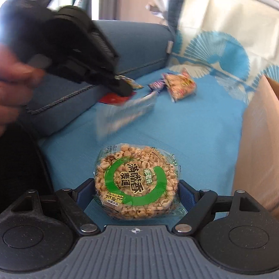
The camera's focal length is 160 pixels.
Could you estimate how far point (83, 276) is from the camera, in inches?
1.2 in
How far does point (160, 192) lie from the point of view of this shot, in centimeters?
11.5 cm
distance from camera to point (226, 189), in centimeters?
20.0 cm
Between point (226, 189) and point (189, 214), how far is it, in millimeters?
173 mm
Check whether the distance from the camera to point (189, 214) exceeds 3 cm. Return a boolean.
True
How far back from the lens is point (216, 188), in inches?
7.8 in
